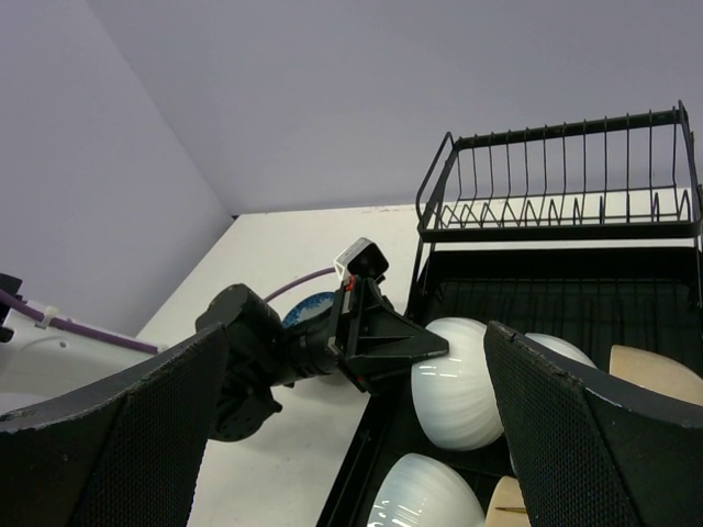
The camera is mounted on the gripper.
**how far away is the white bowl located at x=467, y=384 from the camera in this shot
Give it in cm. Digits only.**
33.3

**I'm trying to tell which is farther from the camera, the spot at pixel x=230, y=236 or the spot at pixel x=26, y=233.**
spot at pixel x=230, y=236

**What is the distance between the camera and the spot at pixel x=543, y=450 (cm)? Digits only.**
10.3

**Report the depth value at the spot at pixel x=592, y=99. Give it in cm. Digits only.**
59.1

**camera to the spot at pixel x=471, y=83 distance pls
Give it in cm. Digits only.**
64.0

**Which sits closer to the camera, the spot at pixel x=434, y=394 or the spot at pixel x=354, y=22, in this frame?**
spot at pixel x=434, y=394

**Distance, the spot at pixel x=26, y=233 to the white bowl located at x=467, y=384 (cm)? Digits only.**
78.3

